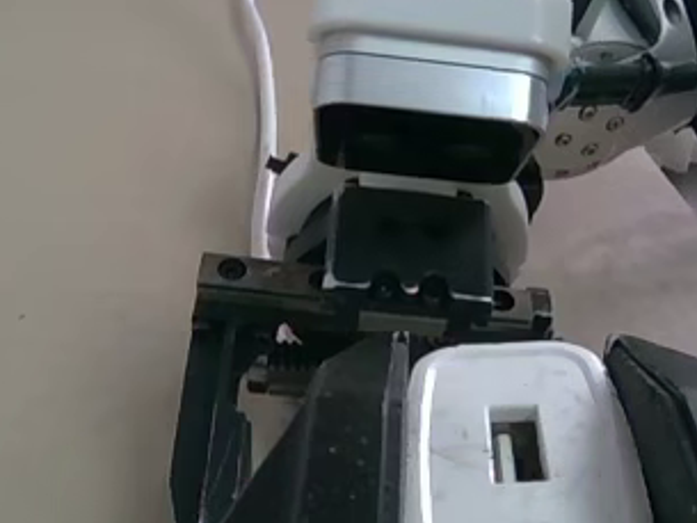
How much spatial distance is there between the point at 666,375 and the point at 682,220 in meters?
0.269

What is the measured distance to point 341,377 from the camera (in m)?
0.088

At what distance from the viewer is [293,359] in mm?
206

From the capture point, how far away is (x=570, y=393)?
89 millimetres

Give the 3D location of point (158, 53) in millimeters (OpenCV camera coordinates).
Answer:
(-94, -104, 464)

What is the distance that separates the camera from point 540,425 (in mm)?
86

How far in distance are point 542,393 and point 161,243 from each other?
9.66 inches

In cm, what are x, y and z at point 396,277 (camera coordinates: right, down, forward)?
(1.0, 0.3, 18.1)

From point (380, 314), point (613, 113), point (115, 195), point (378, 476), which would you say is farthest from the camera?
point (115, 195)

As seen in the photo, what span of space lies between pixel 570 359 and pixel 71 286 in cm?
23.2

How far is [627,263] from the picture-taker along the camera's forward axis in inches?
12.32

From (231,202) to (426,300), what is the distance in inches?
6.90

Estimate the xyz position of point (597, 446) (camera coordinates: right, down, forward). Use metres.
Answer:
(0.023, 0.017, 0.083)

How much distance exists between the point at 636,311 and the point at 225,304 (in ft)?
0.517

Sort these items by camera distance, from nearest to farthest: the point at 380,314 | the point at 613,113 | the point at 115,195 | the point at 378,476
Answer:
the point at 378,476 → the point at 380,314 → the point at 613,113 → the point at 115,195

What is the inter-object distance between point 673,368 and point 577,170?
0.201 m

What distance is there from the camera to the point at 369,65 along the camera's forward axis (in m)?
0.151

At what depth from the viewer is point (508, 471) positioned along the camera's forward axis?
0.082 metres

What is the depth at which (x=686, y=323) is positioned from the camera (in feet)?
0.935

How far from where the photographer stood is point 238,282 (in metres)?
0.190

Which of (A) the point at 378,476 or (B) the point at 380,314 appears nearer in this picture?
(A) the point at 378,476

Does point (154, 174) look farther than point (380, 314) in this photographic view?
Yes

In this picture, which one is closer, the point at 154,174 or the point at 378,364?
the point at 378,364
